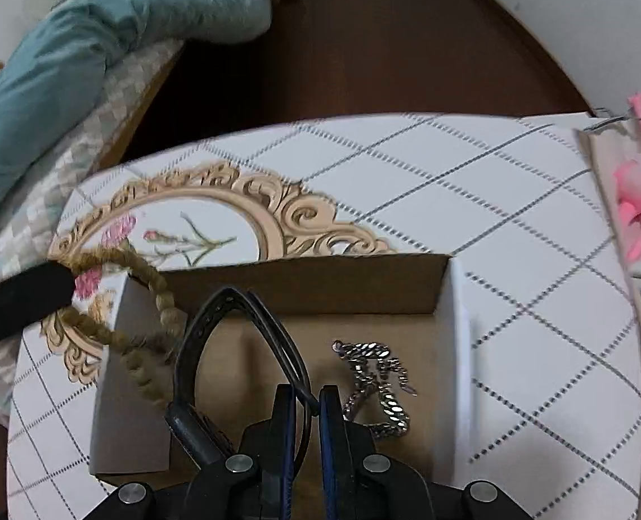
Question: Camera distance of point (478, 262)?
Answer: 209 millimetres.

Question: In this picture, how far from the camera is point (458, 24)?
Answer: 1117 millimetres.

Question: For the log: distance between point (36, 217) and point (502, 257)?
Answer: 517 millimetres.

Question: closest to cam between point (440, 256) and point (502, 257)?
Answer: Point (440, 256).

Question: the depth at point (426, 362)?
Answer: 186 millimetres.

